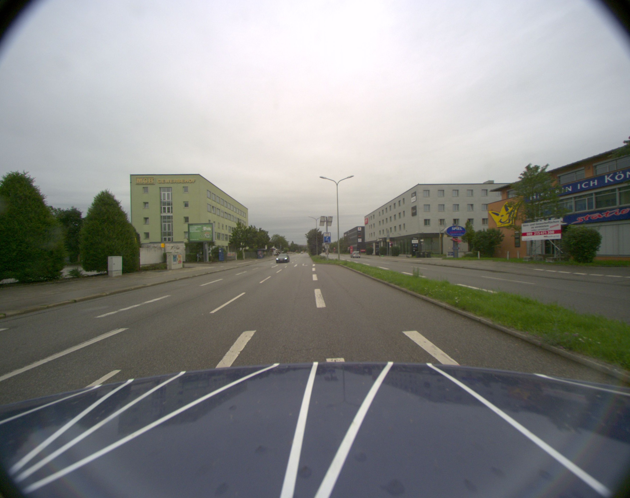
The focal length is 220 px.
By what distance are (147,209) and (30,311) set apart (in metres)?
50.3

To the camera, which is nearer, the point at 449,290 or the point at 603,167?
the point at 449,290

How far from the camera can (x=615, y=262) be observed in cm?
1834

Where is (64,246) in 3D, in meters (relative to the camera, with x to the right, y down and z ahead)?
(-14.75, -0.31, 12.94)

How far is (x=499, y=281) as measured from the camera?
11.6 metres

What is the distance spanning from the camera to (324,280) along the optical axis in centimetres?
1279

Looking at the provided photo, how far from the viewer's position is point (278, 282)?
41.6 feet

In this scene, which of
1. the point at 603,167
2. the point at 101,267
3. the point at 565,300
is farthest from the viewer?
the point at 603,167

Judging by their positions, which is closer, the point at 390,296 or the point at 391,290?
the point at 390,296

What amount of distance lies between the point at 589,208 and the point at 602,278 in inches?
607

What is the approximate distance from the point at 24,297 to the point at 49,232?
467 cm

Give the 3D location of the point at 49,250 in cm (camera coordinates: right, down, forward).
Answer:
(-1432, -4, 1190)

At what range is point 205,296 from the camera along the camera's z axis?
9370mm

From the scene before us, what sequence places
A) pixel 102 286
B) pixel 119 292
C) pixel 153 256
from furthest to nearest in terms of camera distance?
pixel 153 256 → pixel 102 286 → pixel 119 292

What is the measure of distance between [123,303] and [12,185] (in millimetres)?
10210

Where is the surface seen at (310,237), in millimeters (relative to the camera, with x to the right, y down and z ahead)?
(-1780, -4046, 65233)

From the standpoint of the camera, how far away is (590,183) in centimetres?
2065

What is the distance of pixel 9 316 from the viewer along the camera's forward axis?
6.65 metres

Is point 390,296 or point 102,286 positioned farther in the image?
point 102,286

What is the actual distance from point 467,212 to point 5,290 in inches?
2386

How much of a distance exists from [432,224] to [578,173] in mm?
24098

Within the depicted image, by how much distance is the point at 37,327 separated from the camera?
5.83 meters

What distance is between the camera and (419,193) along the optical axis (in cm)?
4703
